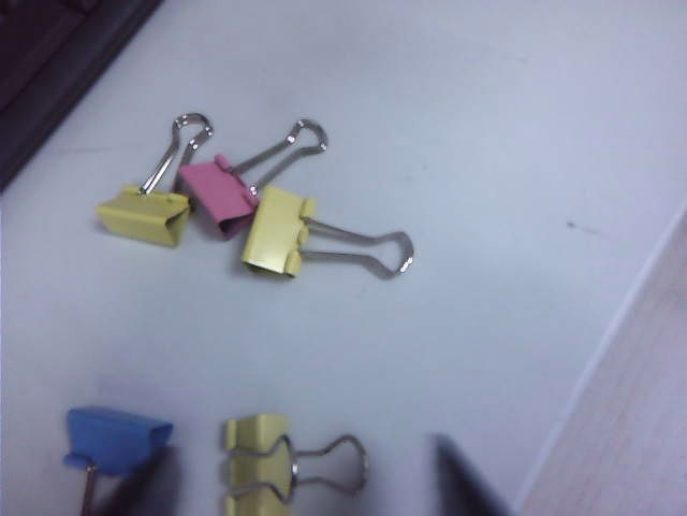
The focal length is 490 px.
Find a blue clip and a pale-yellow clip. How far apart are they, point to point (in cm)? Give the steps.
Blue clip: pixel (116, 435), depth ≈ 13.0 cm
Pale-yellow clip: pixel (259, 473), depth ≈ 12.4 cm
Difference across the image ≈ 4.0 cm
Depth difference = 13.0 - 12.4 = 0.6 cm
Total distance = √(difference across the image² + depth difference²) = √(4.0² + 0.6²) = 4.0 cm
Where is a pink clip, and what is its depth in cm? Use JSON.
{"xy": [217, 194], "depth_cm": 14.9}
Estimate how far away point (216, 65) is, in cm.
17.7
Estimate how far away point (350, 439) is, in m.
0.13
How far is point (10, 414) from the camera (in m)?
0.14
